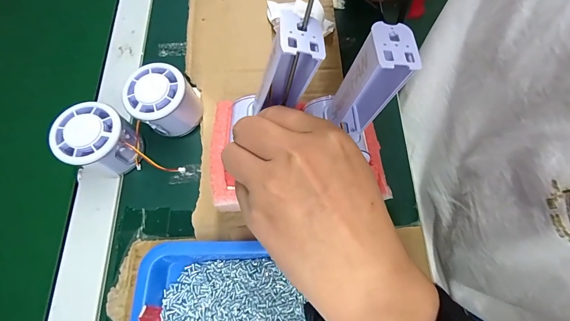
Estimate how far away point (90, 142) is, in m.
0.259
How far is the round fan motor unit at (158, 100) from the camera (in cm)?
30.1
